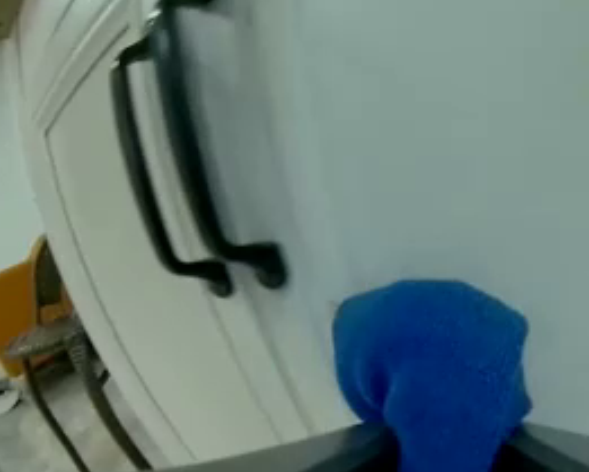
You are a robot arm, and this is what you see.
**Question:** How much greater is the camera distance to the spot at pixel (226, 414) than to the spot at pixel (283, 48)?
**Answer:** 14.1 cm

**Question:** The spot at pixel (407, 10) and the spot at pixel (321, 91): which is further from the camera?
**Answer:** The spot at pixel (321, 91)

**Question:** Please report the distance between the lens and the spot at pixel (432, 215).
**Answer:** 9.1 cm

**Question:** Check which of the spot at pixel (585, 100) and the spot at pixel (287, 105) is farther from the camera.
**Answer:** The spot at pixel (287, 105)

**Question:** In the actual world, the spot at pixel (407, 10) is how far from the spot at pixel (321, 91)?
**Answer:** 3.4 cm

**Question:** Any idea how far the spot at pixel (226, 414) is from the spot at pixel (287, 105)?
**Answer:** 22.1 cm

